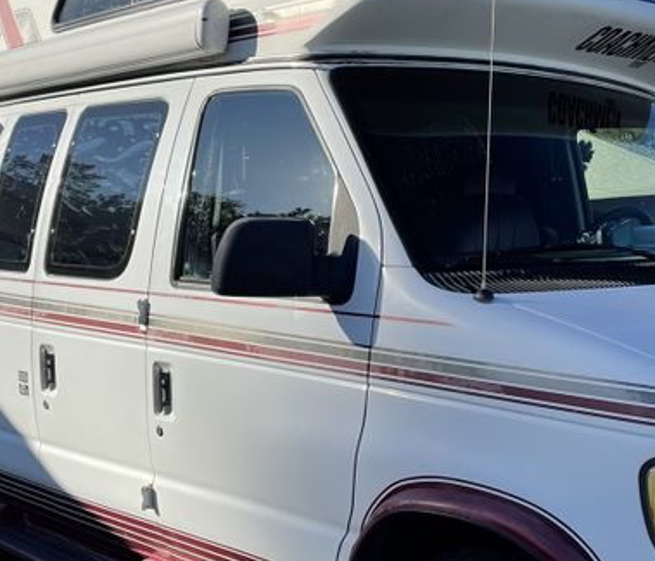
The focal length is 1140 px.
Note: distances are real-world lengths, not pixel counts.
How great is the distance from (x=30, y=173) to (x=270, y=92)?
5.92 ft

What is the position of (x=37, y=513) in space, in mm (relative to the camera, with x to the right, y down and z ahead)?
(-1303, 1060, 5290)

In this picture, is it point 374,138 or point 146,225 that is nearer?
point 374,138

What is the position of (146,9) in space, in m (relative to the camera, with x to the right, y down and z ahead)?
(-0.68, -1.03, 4.55)

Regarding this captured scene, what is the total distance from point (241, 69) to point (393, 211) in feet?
3.11

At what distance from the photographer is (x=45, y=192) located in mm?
5069

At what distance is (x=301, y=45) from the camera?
3.69m

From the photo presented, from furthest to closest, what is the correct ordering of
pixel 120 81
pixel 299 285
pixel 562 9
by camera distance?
1. pixel 120 81
2. pixel 562 9
3. pixel 299 285

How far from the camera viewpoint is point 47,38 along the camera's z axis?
524 centimetres

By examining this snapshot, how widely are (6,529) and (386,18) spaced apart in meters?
3.15

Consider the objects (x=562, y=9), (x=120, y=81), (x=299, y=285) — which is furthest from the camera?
(x=120, y=81)

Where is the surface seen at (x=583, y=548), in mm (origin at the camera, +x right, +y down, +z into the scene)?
(605, 636, 2621)

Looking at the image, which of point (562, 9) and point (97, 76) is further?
point (97, 76)

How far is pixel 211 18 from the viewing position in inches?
157

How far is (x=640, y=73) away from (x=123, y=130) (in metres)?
2.02

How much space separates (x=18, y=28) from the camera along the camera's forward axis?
5540 millimetres

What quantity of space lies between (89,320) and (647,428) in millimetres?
2659

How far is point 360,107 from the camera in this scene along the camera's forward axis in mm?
3553

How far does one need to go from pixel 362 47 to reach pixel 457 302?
102cm

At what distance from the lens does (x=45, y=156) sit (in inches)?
203

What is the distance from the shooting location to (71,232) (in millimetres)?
4813

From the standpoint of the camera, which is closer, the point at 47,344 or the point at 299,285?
the point at 299,285

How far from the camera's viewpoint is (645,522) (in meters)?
2.51
